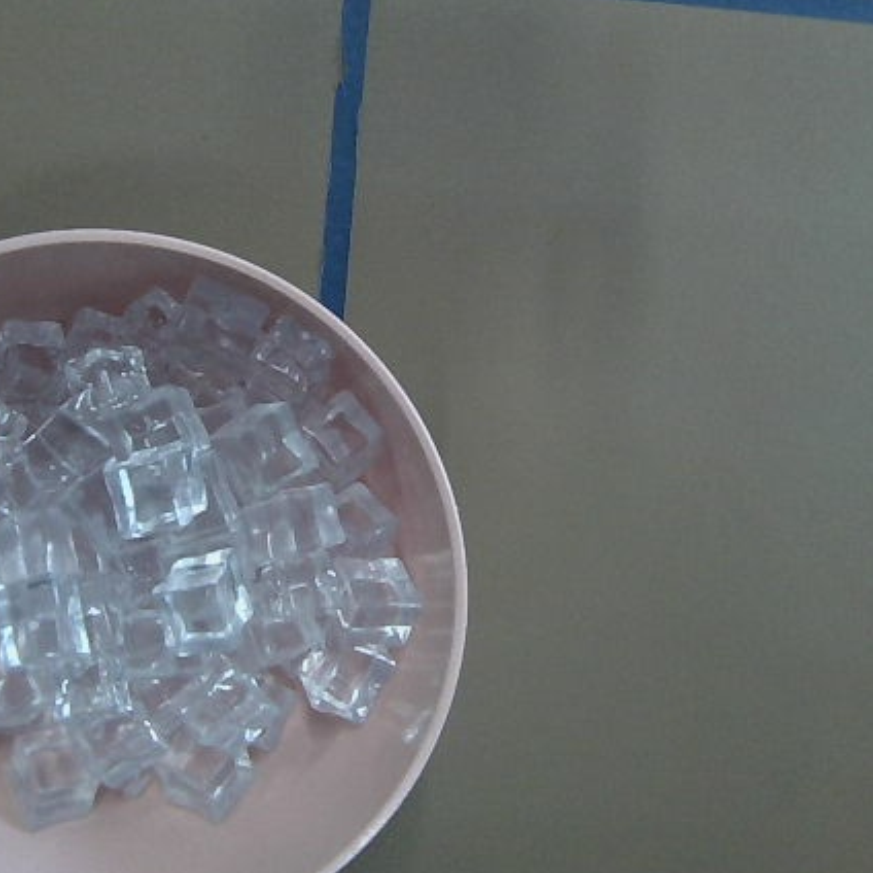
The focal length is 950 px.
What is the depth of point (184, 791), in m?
0.309
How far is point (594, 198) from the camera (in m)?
0.355
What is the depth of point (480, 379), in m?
0.357
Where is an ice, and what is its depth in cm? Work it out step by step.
Location: (54, 785)
Edges: (13, 785), (91, 764)
Apparent size = √((91 - 13)² + (785 - 764)²) = 81 px
True size ≈ 2.6 cm
Depth = focal length × true size / apparent size = 950 × 2.6 / 81 = 30.5 cm
